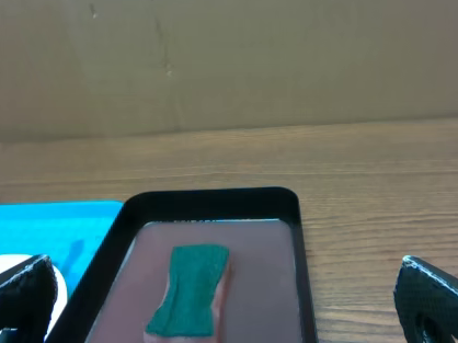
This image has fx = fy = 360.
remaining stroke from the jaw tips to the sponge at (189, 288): 0.145 m
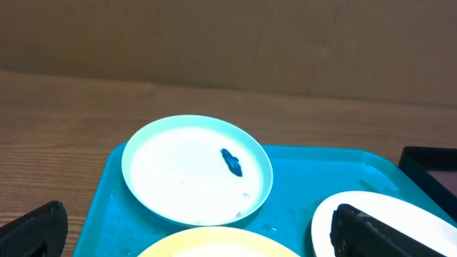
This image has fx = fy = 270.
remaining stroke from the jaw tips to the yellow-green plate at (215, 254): 0.102 m
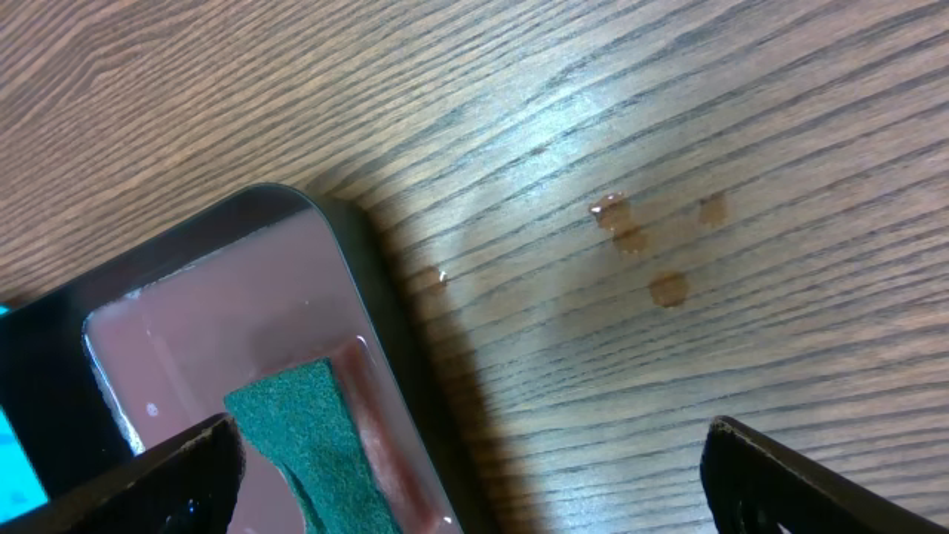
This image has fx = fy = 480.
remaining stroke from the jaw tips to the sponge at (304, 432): 0.074 m
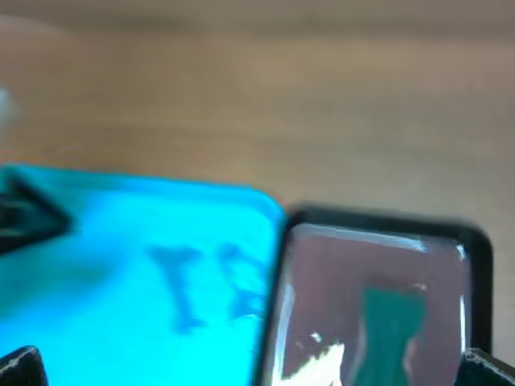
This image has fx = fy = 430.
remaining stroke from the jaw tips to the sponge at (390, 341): 0.221 m
